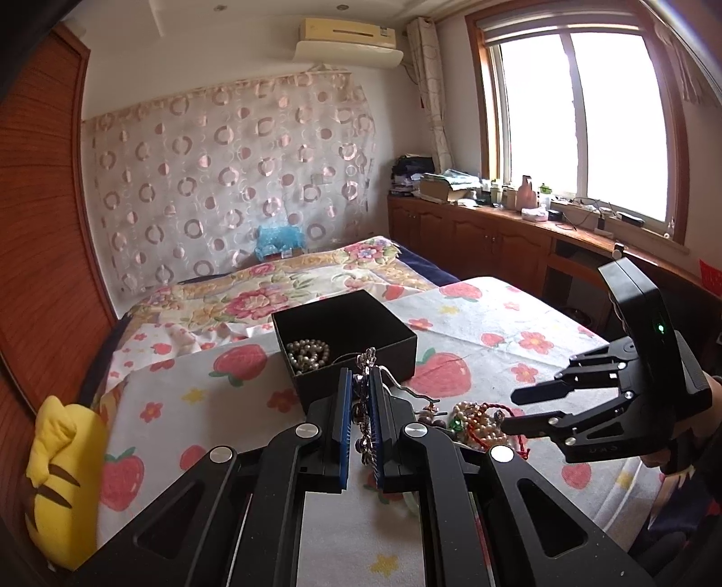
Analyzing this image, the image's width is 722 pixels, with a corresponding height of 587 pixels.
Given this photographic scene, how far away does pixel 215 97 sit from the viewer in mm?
1363

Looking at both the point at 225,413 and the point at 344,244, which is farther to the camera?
the point at 344,244

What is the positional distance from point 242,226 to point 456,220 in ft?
5.05

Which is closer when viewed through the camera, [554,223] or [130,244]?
[554,223]

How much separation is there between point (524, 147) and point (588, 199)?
658mm

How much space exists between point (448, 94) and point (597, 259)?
5.771 feet

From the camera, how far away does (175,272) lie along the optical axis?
5.797ft

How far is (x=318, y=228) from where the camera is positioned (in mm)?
2153

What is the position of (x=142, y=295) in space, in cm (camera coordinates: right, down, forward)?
(-170.6, -8.9, 168.3)

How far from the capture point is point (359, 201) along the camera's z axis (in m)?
2.18

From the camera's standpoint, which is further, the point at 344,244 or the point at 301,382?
the point at 344,244

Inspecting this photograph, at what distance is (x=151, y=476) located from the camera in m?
0.18

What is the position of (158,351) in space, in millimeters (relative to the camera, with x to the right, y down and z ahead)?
(-676, 149, 739)

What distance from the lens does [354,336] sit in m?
0.38

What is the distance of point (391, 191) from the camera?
2.29 meters

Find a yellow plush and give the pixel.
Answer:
(63, 474)

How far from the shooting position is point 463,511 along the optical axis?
0.151ft

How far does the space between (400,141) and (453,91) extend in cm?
67.2
